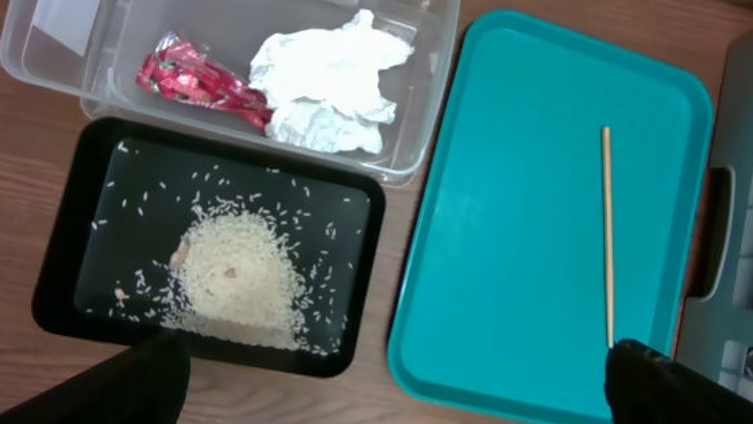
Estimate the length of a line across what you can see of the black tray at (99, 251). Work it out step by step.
True span ≈ 27.7 cm
Opposite edges: (57, 220), (365, 286)
Span in pixels = √((365 - 57)² + (286 - 220)²) = 315 px
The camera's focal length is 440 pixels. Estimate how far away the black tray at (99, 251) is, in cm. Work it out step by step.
Depth = focal length × true span / span in pixels = 440 × 27.7 / 315 = 38.7 cm
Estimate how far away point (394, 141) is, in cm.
44.9
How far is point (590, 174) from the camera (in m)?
0.49
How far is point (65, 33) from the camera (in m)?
0.36
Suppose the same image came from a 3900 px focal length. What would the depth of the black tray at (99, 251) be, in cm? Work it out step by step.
Depth = focal length × true span / span in pixels = 3900 × 27.7 / 315 = 343.0 cm
